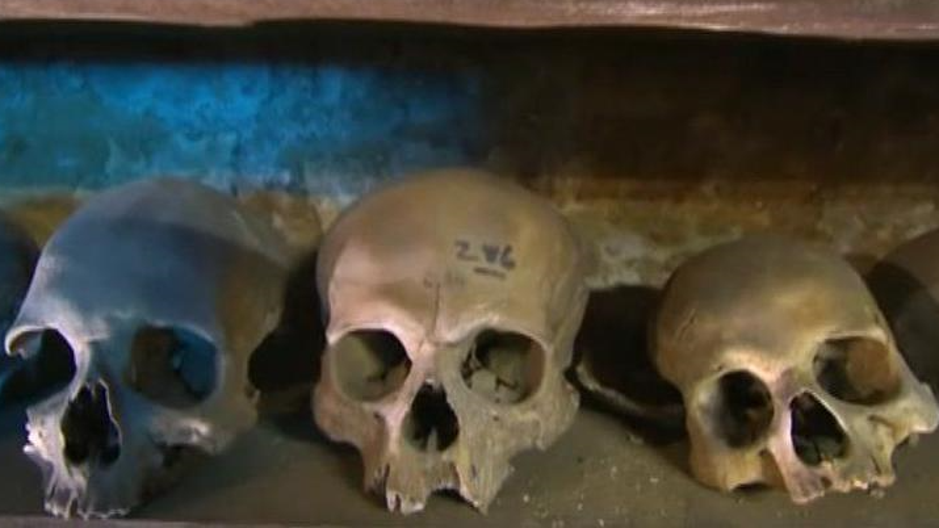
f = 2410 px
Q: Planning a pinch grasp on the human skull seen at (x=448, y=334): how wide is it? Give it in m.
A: About 0.125m.
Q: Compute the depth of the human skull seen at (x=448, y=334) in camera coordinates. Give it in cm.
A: It's about 120.9cm away.
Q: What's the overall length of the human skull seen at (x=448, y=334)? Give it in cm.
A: About 17.5cm, I think.
